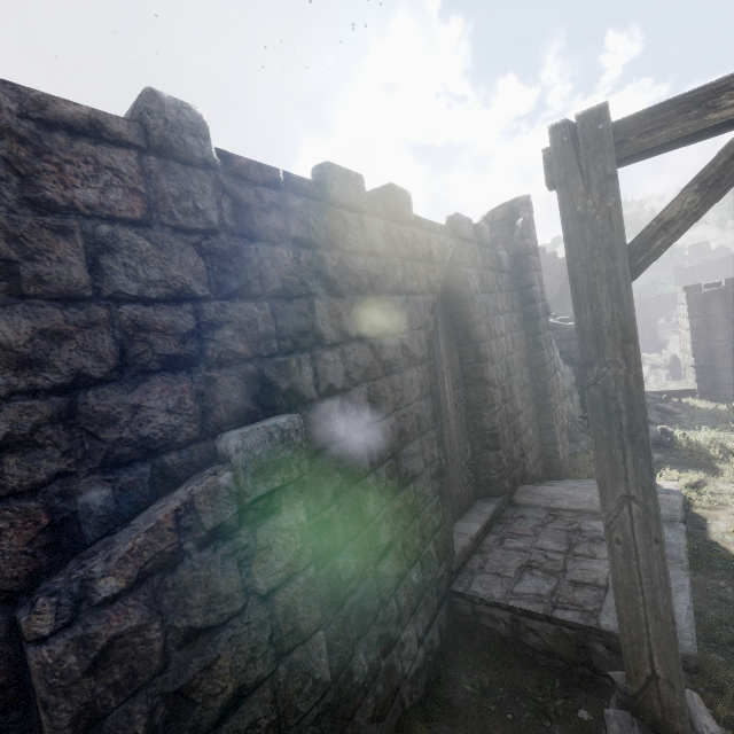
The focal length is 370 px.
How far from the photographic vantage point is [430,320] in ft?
15.4

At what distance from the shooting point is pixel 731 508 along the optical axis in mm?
6406

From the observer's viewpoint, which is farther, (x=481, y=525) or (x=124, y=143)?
(x=481, y=525)

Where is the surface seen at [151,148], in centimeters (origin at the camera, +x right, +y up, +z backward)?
(-121, 123, -207)

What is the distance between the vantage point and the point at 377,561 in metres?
3.41

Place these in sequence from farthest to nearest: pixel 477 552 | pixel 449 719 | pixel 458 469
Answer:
pixel 458 469
pixel 477 552
pixel 449 719

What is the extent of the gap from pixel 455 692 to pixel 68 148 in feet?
18.2

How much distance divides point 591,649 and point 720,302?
64.4 ft

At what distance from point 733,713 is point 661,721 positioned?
1.98 metres

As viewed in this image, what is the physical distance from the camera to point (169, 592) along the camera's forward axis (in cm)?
172

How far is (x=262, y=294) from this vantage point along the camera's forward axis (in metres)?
2.58

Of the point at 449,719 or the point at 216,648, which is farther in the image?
the point at 449,719

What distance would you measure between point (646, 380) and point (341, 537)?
43.3 m

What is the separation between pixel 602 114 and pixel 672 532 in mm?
5448

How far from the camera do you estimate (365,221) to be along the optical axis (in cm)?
366

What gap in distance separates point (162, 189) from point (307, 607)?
2684mm

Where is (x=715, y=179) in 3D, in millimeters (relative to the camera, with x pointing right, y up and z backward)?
(1644, 886, -1733)

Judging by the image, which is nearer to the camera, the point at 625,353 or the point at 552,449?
the point at 625,353

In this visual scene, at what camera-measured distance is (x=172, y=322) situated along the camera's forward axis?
6.82ft

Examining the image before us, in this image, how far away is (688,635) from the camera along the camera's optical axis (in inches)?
133

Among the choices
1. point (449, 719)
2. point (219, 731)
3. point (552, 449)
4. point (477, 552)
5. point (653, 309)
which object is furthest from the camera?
point (653, 309)

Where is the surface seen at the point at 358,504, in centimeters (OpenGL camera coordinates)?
(-8, -122, -326)

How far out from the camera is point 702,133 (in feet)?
5.82
